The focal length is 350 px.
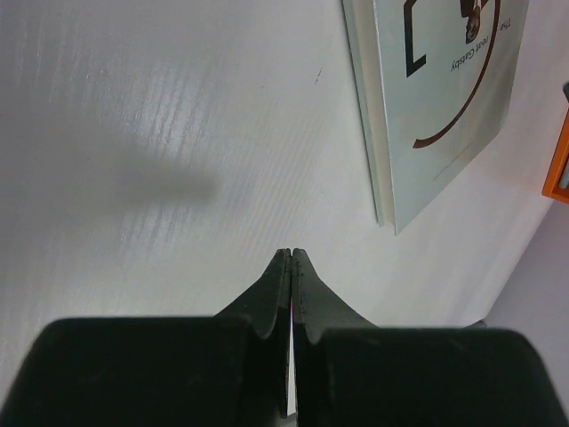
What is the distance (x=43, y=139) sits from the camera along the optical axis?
0.355 feet

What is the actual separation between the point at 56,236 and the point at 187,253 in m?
0.055

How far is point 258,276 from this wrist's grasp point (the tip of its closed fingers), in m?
0.061

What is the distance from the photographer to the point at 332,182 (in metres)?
0.211

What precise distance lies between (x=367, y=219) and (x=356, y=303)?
0.092 m

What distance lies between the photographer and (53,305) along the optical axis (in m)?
0.133

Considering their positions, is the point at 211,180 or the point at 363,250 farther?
the point at 363,250

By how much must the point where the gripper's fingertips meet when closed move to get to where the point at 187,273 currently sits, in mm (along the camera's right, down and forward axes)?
(-51, 10, 20)

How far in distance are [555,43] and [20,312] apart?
1.535ft

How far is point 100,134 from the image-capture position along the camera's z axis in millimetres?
118

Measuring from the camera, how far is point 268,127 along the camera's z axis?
0.163 meters

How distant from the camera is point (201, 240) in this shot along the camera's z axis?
6.54 inches

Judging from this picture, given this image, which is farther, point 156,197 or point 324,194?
point 324,194

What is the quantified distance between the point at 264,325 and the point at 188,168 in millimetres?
92

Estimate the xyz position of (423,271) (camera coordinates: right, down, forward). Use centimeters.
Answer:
(14.8, 6.3, 38.1)

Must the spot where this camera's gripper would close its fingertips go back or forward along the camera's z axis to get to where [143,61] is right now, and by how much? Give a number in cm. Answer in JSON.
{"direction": "back", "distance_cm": 3.2}

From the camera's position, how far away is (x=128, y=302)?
0.154m

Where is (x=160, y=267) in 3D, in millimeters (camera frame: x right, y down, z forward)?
(-58, 24, 157)

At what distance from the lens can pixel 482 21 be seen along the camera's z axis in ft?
0.698

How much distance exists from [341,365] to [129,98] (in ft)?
0.391

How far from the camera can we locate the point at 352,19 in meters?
0.166

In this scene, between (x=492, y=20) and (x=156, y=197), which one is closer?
(x=156, y=197)

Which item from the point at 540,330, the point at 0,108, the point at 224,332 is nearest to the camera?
the point at 224,332

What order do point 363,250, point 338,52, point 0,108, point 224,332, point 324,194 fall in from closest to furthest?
point 224,332
point 0,108
point 338,52
point 324,194
point 363,250

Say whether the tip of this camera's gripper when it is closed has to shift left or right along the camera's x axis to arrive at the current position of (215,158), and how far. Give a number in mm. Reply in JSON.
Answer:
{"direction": "left", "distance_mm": 33}

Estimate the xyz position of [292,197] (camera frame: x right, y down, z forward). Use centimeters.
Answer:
(0.2, -0.9, 19.4)

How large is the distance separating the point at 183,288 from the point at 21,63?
0.111m
